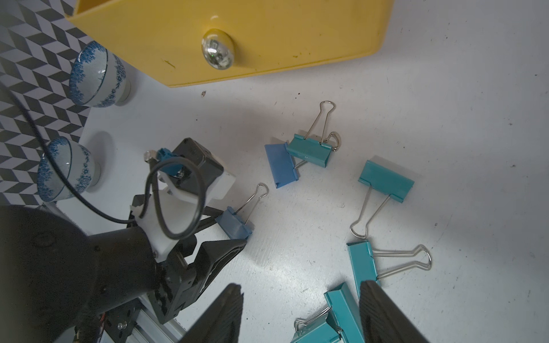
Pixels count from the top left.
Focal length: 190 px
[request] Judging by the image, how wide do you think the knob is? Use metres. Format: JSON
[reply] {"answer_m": 0.021}
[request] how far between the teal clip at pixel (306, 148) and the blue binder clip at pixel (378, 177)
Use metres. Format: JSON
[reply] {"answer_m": 0.084}
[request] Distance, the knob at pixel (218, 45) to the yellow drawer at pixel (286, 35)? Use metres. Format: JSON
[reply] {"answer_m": 0.045}
